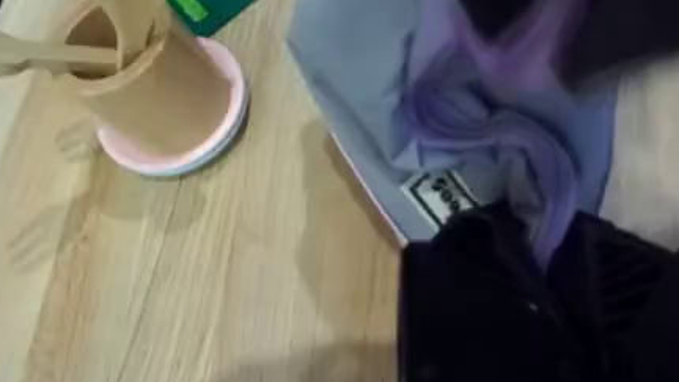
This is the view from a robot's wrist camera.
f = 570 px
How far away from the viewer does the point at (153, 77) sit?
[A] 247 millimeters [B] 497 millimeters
[A] 247 millimeters
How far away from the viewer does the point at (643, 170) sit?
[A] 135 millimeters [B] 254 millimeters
[B] 254 millimeters
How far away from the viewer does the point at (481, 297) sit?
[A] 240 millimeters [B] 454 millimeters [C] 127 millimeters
[C] 127 millimeters
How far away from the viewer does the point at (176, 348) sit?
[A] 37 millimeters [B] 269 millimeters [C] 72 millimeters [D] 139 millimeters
[B] 269 millimeters
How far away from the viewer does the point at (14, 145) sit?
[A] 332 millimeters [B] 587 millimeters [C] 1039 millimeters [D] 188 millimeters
[A] 332 millimeters
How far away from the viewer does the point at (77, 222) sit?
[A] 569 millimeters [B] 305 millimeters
[B] 305 millimeters
